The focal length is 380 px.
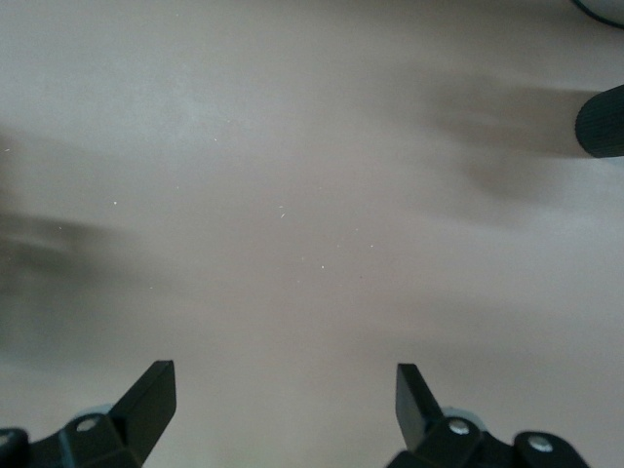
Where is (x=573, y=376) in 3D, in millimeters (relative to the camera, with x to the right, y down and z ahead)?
(420, 229, 606)

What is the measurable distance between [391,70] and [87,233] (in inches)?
21.49

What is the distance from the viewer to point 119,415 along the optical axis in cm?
11.3

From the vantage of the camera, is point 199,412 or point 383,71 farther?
point 199,412

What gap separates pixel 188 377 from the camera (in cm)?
64.0

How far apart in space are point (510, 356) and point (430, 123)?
1.291 ft

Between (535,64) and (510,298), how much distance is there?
1.160 feet

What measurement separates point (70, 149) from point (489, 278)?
0.695 m

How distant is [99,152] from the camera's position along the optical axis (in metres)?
0.594

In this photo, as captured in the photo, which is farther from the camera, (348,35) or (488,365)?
(488,365)

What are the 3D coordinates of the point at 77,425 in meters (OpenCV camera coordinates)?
(-0.067, 0.054, 0.106)

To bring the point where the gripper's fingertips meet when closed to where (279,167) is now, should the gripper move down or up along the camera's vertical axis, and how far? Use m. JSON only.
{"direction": "up", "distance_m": 0.165}

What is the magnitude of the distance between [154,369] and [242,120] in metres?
0.496

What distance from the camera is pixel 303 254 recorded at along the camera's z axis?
0.600 metres

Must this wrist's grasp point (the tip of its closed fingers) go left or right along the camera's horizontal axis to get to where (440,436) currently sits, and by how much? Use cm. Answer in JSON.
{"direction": "right", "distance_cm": 4.5}

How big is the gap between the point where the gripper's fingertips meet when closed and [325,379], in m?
0.498

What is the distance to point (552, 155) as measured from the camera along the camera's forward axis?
0.562m

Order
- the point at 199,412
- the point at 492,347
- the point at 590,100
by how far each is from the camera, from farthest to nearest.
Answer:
the point at 199,412
the point at 492,347
the point at 590,100

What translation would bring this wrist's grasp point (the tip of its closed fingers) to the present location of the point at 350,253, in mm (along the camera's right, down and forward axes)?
(68, -31, 433)

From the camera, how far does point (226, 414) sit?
0.645 metres

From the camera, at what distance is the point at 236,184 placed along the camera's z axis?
0.590 m

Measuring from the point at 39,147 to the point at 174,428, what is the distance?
519 millimetres

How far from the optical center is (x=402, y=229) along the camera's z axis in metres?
0.587

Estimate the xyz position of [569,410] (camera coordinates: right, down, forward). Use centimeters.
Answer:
(41.9, 28.8, 61.3)

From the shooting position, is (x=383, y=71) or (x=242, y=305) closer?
(x=383, y=71)

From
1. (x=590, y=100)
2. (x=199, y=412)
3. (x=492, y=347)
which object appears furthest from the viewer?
(x=199, y=412)

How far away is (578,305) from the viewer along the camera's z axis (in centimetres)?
59.0
